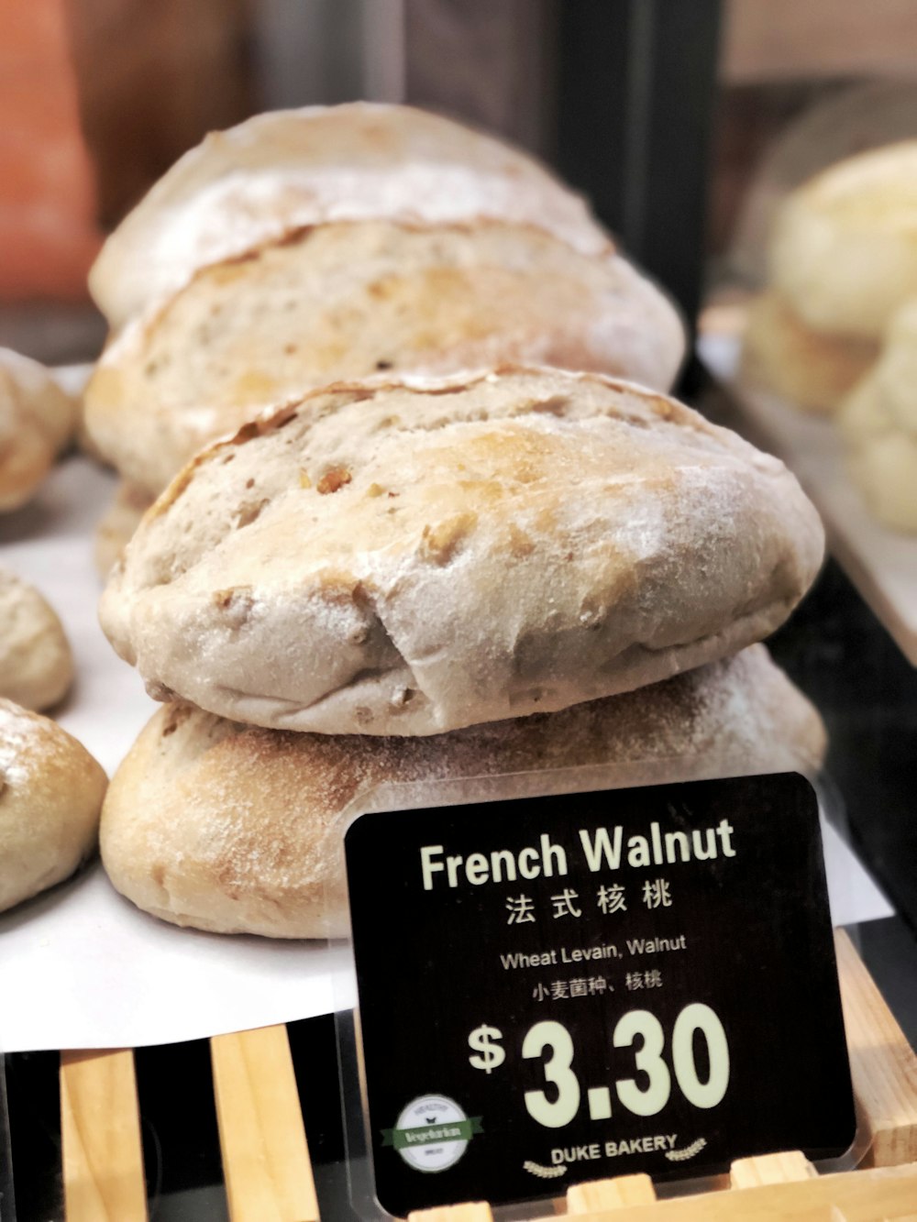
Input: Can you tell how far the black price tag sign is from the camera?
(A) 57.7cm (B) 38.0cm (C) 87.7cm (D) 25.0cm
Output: B
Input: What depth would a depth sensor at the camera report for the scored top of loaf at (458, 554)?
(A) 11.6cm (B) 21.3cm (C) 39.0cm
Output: C
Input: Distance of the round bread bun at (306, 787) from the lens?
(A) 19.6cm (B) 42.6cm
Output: B
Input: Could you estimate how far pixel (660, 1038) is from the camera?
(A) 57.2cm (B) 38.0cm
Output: B
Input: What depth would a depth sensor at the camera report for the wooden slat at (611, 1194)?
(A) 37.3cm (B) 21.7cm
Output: A
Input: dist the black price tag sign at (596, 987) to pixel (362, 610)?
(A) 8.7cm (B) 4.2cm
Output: A
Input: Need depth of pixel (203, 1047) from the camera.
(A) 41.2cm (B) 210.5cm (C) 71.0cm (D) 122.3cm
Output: A
